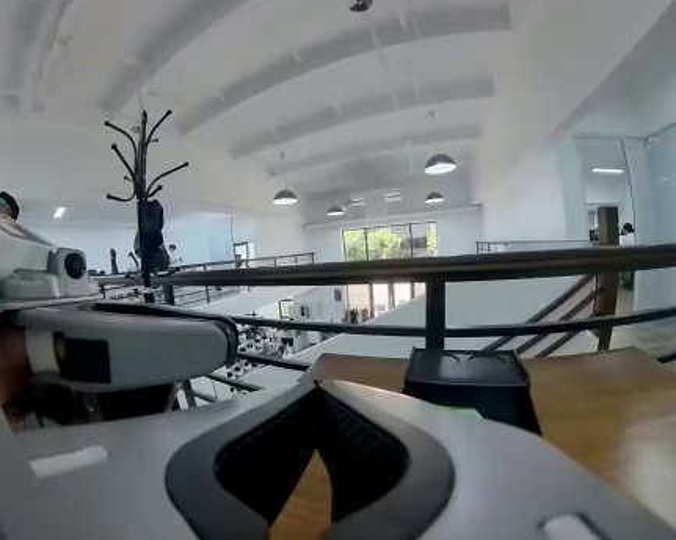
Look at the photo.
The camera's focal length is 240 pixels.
[INFO] depth of pixel <399, 60>: 2.6 meters
[INFO] distance from camera to pixel <537, 186>: 2.7 meters
[INFO] depth of pixel <185, 116>: 3.2 meters
